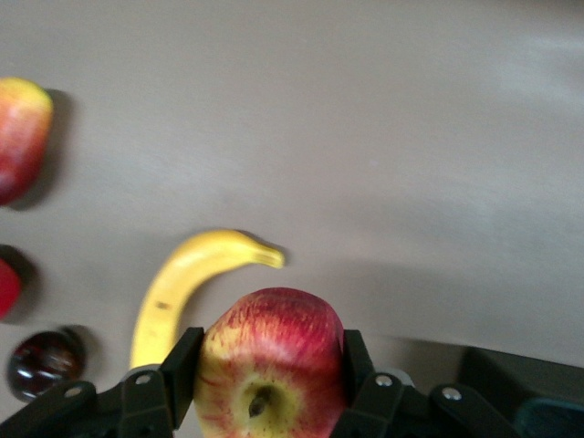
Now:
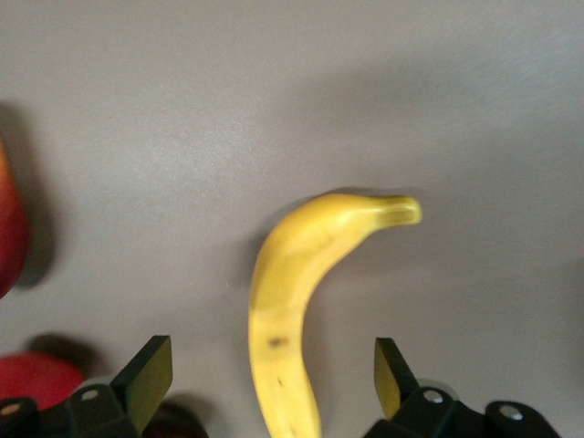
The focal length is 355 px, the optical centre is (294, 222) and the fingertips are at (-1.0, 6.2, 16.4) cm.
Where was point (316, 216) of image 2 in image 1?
[221, 239]
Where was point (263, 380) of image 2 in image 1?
[143, 329]
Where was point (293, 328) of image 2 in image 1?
[177, 301]
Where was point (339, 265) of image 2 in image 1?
[222, 275]
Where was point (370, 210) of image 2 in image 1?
[253, 249]
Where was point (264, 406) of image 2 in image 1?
[136, 347]
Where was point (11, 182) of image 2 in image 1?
[44, 139]
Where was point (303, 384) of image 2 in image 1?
[168, 342]
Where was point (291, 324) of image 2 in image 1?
[177, 298]
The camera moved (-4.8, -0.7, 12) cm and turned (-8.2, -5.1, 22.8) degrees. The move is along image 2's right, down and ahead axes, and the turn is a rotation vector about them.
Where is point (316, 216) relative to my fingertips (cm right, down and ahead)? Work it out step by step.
In image 1: (221, 239)
Lens distortion: small
With the camera's turn undone = (221, 239) rotated by (8.2, 5.1, -22.8) degrees = (255, 210)
Parallax in x = 255 - 316 = -61 px
Pixels from centre = 255 - 294 = -39 px
Depth = (focal length * move right - pixels from centre * move ahead) / parallax = (355 * (-4.8) - (-39) * 12) / (-61) = (-1704 - (-468)) / (-61) = -1236 / (-61) = 20.3 cm
Right of the camera = (x - centre x) * depth / focal length = (316 - 294) * 20.3 / 355 = 1.3 cm
Down from the camera = (y - centre y) * depth / focal length = (216 - 222) * 20.3 / 355 = -0.3 cm
Offset = (right, down, depth) - fingertips = (1.3, -0.3, 20.3) - (-1.0, 6.2, 16.4) = (2.3, -6.5, 3.9) cm
If I closed now, would that point be between the fingertips? no
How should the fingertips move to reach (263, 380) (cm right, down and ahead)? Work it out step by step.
In image 1: (143, 329)
Lens distortion: small
With the camera's turn undone = (143, 329) rotated by (8.2, 5.1, -22.8) degrees = (223, 315)
Parallax in y = 315 - 380 = -65 px
Pixels from centre = 315 - 222 = 93 px
Depth = (focal length * move down - pixels from centre * move ahead) / parallax = (355 * (-0.7) - 93 * 12) / (-65) = (-248.5 - 1116) / (-65) = -1364.5 / (-65) = 21.0 cm
Right of the camera = (x - centre x) * depth / focal length = (263 - 294) * 21.0 / 355 = -1.8 cm
Down from the camera = (y - centre y) * depth / focal length = (380 - 222) * 21.0 / 355 = 9.3 cm
Offset = (right, down, depth) - fingertips = (-1.8, 9.3, 21.0) - (-1.0, 6.2, 16.4) = (-0.8, 3.1, 4.6) cm
If I closed now, would that point be between the fingertips? no
